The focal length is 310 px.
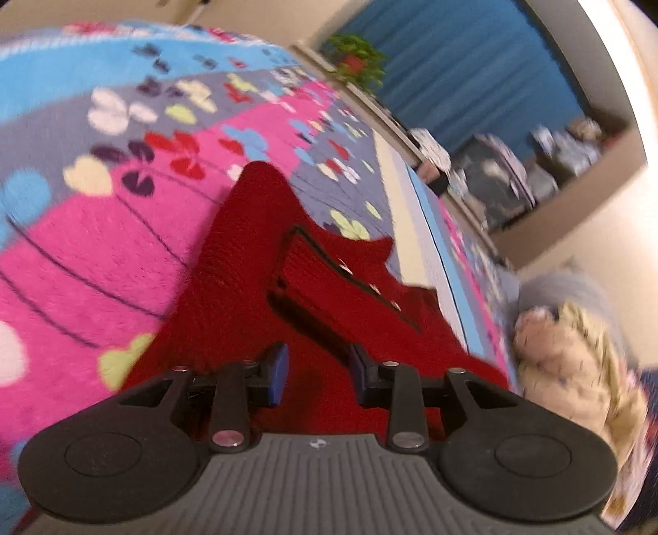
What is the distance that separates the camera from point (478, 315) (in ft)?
2.29

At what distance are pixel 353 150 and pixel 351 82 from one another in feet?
3.99

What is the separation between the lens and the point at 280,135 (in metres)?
0.41

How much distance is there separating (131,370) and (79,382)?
1.07 inches

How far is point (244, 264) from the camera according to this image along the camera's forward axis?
0.575 ft

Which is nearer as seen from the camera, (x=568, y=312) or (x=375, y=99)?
(x=568, y=312)

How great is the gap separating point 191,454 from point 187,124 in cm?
30.2

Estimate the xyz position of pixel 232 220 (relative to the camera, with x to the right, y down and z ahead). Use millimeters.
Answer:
(-55, -35, 186)

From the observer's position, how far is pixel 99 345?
111 millimetres

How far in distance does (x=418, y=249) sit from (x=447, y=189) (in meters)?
1.45

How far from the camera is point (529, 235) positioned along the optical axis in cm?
185.9

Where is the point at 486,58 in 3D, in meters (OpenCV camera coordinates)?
(1.266, -1.653, 1.635)

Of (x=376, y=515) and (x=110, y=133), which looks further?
(x=110, y=133)

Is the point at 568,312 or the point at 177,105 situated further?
the point at 568,312

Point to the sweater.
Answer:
(246, 263)

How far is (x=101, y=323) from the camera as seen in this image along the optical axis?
117 mm

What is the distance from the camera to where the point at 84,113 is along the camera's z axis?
16.3 cm

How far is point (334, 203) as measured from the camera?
0.40 m
